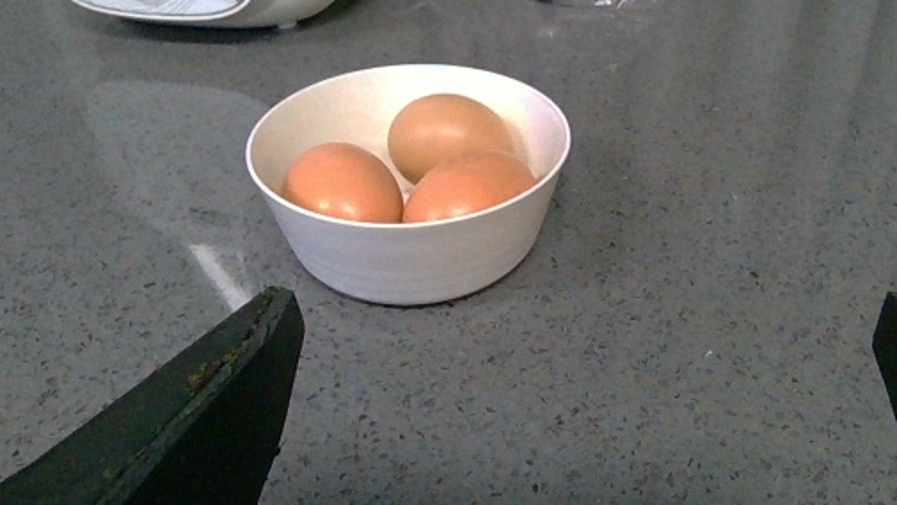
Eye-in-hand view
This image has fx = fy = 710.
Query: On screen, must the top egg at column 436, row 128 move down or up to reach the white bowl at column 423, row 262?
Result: Down.
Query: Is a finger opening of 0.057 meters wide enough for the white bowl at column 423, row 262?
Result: No.
